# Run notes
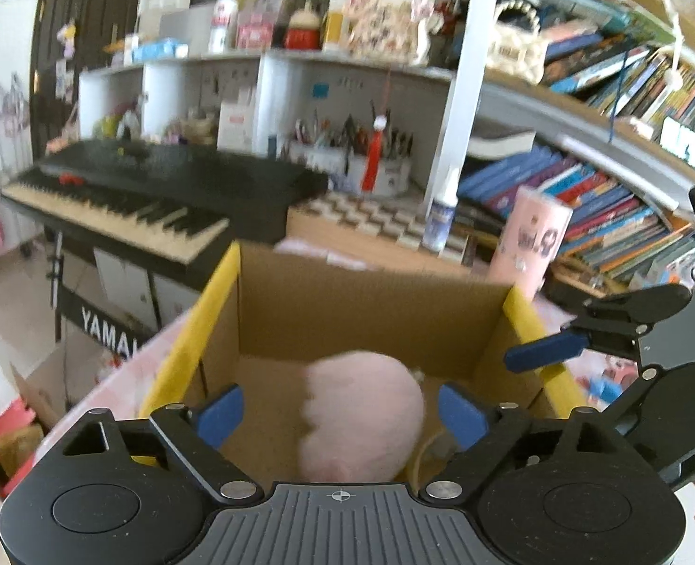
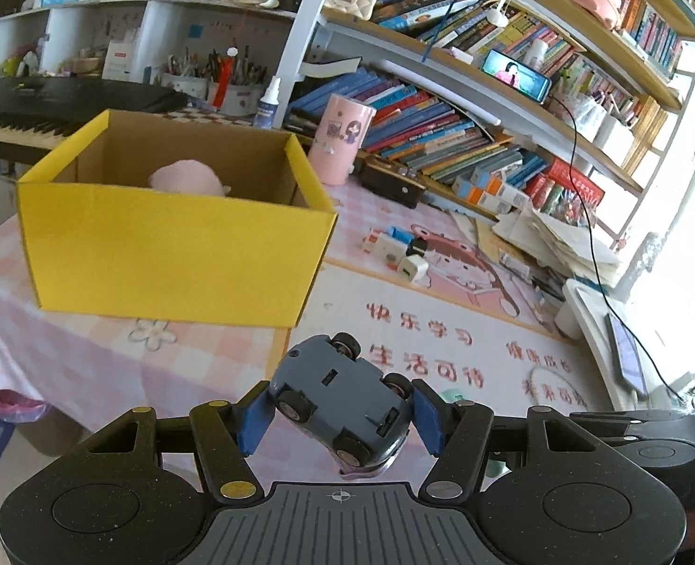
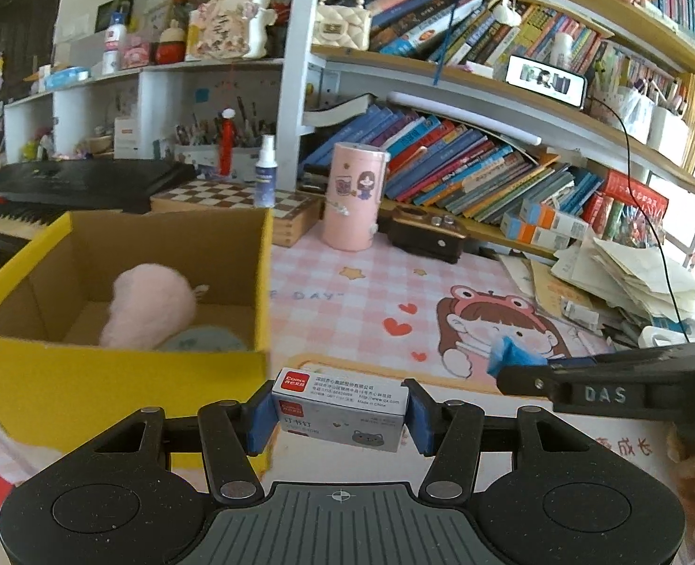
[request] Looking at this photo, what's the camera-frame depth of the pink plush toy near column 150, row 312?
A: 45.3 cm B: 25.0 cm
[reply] B
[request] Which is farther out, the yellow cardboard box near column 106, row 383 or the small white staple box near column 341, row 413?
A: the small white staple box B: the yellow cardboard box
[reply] B
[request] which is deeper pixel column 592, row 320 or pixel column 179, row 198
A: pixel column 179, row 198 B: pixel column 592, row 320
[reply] A
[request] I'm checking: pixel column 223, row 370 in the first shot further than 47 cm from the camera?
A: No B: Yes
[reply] A
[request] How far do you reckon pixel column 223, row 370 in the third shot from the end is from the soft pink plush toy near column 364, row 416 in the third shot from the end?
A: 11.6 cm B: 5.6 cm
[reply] A
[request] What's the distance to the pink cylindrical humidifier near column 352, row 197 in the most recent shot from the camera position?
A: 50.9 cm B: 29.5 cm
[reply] A
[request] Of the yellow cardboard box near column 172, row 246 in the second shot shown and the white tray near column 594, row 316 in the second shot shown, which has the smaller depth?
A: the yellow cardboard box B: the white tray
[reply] A
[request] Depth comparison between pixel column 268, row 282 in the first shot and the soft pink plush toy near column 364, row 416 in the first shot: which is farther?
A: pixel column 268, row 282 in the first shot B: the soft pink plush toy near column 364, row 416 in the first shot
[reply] A
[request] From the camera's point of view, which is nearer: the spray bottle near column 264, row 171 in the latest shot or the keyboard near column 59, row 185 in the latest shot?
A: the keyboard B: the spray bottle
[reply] B
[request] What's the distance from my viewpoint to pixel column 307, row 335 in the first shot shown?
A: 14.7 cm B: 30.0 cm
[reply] B
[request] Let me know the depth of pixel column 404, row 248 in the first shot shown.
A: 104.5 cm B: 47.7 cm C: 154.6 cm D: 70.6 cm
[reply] B
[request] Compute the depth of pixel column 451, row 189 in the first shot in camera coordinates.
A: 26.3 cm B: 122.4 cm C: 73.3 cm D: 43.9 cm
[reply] D
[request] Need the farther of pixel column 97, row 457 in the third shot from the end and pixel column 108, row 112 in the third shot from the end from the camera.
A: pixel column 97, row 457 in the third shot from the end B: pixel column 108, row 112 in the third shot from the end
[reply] B
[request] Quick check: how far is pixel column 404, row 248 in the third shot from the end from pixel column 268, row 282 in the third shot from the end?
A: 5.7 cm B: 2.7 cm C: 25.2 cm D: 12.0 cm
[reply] C
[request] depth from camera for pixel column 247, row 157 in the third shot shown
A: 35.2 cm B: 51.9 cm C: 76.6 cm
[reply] C
